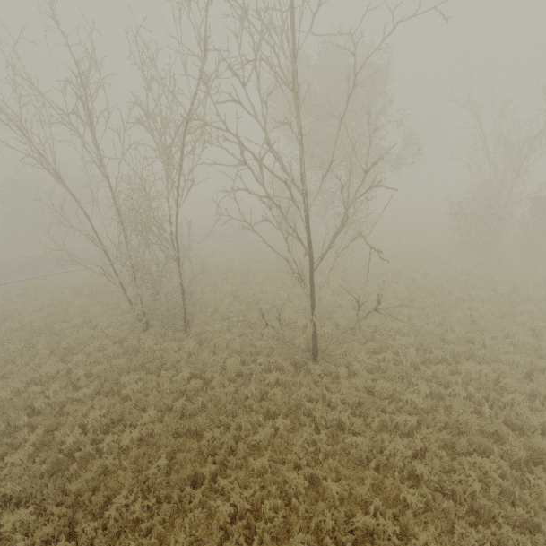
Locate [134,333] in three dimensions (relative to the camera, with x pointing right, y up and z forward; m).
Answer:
(-6.14, -2.67, 12.66)

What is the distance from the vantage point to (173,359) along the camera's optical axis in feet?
34.7

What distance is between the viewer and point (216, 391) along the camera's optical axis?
338 inches

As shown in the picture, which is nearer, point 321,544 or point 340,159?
point 321,544

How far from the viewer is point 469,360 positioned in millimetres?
9877

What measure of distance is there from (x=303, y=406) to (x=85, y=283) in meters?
16.6

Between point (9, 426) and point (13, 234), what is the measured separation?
31.5m

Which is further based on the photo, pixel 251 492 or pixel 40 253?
pixel 40 253

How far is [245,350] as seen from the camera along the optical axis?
1047cm

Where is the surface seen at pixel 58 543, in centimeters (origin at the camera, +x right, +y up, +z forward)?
(-396, -500, 525)

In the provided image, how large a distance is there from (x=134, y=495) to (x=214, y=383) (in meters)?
3.40

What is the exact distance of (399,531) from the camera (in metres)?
5.46

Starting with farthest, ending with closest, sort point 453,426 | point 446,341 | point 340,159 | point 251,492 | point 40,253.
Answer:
point 40,253
point 340,159
point 446,341
point 453,426
point 251,492

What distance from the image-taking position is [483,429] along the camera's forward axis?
743 cm

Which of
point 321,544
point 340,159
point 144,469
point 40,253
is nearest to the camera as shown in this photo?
point 321,544

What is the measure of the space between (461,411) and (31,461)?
1108cm

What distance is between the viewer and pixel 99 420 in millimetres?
8554

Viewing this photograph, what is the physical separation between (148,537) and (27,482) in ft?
11.4

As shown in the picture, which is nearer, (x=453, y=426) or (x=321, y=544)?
(x=321, y=544)

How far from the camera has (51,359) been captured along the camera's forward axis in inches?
432

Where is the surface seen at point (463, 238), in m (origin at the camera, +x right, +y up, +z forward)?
(12.65, 2.25, 19.22)

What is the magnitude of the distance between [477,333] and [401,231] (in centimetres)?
1546
